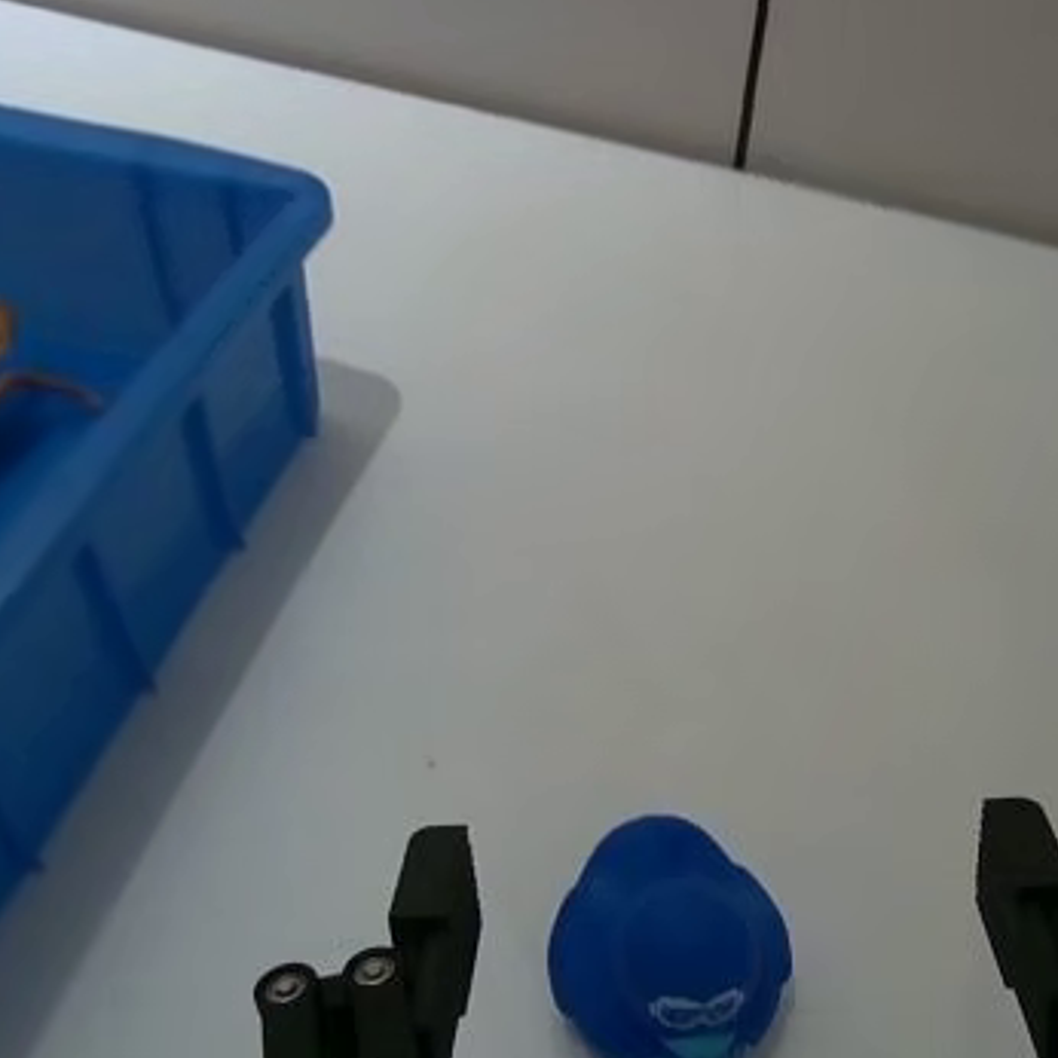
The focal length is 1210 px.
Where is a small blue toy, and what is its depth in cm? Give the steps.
Pixel: (671, 949)
Edges: (579, 876), (757, 1043)
Size in the image = √((757 - 579)² + (1043 - 876)²) = 244 px
True size ≈ 4.7 cm
Depth = focal length × true size / size in the image = 1210 × 4.7 / 244 = 23.3 cm
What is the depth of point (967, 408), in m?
0.380
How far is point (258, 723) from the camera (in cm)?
28.0
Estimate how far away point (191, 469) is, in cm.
27.8
